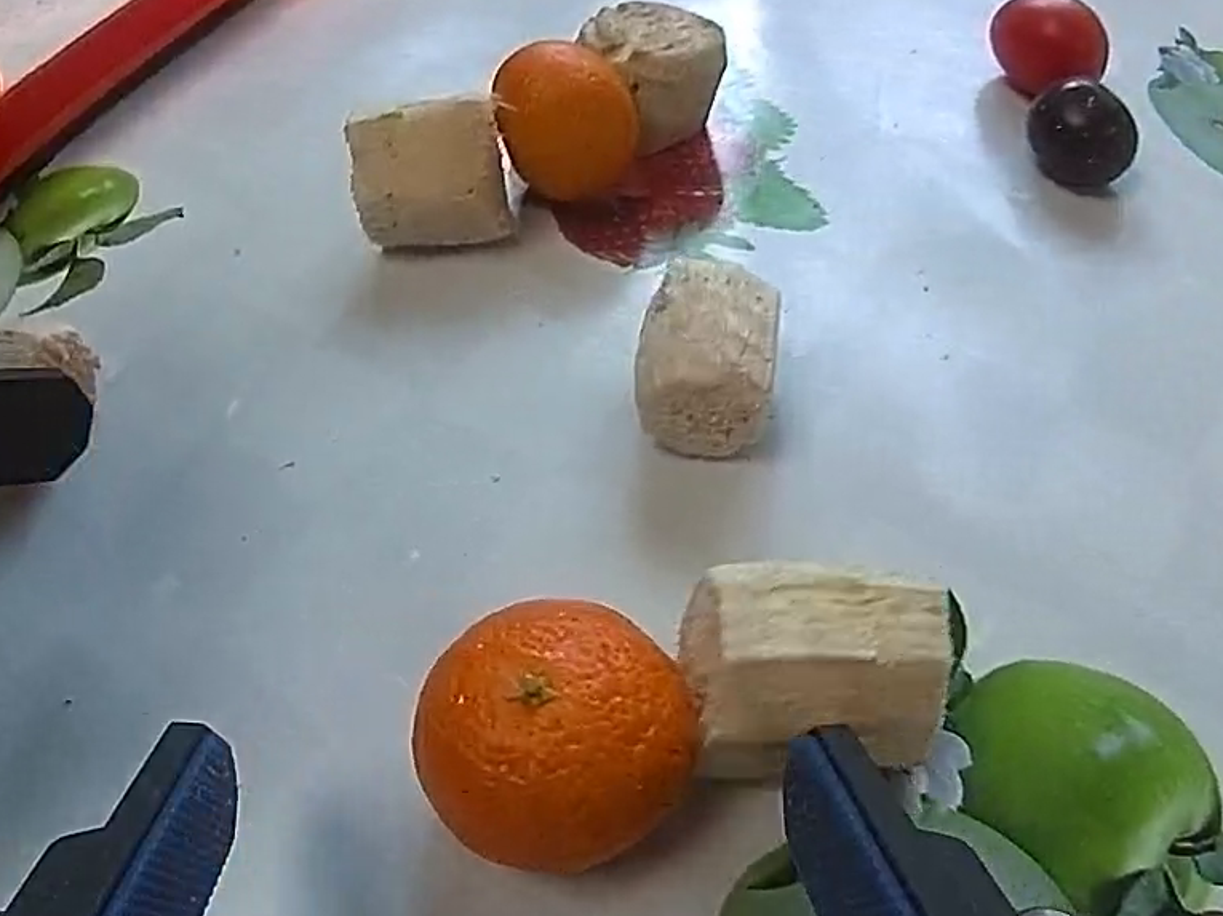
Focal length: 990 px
A rope from the camera is just long enough to reach the red tomato seen at x=1044, y=42. Would it reach the green fruit seen at x=1081, y=763 too?
Answer: yes
If the red tomato seen at x=1044, y=42 gets picked up only if it is not farther from the camera than the green fruit seen at x=1081, y=763, does the red tomato seen at x=1044, y=42 get picked up?
Answer: no
Would the red tomato seen at x=1044, y=42 have to move leftward in the image to sit directly above or below the orange seen at x=547, y=726?
Answer: yes
Scanning this photo from bottom to top, which do you reach first, the orange seen at x=547, y=726 or the red tomato seen at x=1044, y=42?
Answer: the orange
With x set to the orange seen at x=547, y=726's center column, would img[:, :x] contain the green fruit seen at x=1081, y=763's center?
Answer: no
